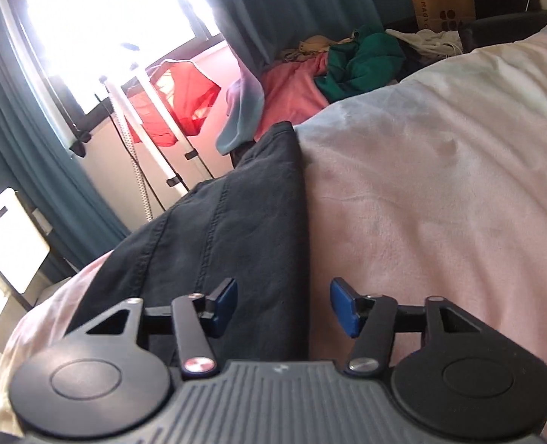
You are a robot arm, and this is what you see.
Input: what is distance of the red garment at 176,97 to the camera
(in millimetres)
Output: Roughly 946 millimetres from the viewpoint.
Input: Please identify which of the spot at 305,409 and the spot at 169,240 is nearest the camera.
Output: The spot at 305,409 is nearer the lens.
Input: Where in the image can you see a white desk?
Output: The camera can't see the white desk from here.
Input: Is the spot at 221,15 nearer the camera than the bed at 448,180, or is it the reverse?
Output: the bed at 448,180
